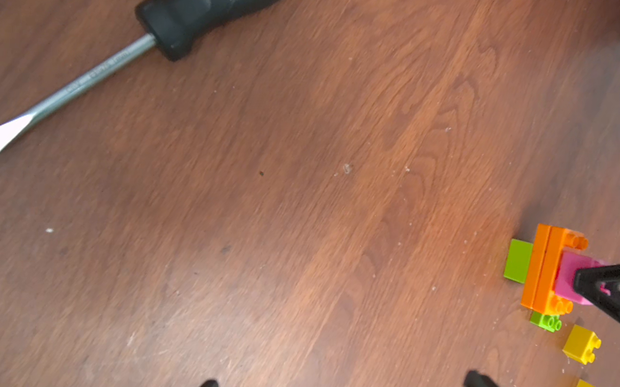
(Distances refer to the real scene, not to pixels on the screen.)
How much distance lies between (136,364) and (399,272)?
0.15 m

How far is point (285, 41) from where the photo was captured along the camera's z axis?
170 millimetres

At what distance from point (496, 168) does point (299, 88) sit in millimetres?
170

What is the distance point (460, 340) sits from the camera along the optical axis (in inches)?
9.57

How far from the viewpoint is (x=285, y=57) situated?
171 mm

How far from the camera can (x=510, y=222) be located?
0.25 meters

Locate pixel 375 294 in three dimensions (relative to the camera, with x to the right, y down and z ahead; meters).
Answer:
(0.045, 0.063, 0.208)

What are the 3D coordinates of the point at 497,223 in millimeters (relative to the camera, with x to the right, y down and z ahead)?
(155, 23, 246)

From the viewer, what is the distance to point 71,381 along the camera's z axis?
0.15 metres

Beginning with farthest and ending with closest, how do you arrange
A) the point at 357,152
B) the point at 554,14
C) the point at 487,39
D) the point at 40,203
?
the point at 554,14
the point at 487,39
the point at 357,152
the point at 40,203

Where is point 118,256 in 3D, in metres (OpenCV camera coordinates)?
(-0.083, 0.026, 0.153)

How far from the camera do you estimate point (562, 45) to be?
25.7cm

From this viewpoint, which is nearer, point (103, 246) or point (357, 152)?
point (103, 246)

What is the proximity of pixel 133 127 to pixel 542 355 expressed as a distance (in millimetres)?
384

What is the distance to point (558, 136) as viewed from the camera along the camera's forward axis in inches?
10.46

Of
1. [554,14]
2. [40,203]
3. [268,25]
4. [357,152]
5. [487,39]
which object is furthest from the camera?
[554,14]

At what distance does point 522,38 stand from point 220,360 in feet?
0.98

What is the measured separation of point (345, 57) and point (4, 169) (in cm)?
15.6

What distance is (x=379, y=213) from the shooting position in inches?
7.98

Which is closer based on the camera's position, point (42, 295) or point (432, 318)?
point (42, 295)

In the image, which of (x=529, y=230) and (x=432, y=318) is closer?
(x=432, y=318)

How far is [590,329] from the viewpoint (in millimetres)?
323

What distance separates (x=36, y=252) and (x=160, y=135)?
2.52 inches
